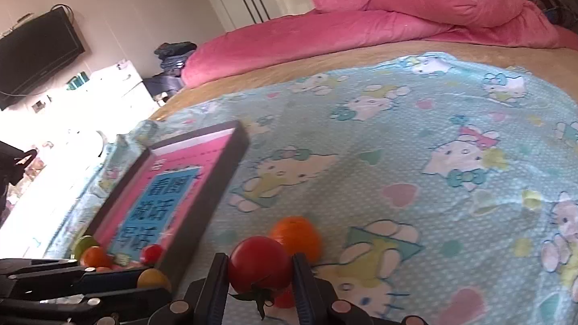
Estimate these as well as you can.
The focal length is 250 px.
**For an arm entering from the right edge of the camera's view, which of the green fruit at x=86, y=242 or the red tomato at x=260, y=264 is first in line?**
the red tomato

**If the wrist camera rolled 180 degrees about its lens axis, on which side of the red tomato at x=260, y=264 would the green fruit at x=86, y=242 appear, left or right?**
right

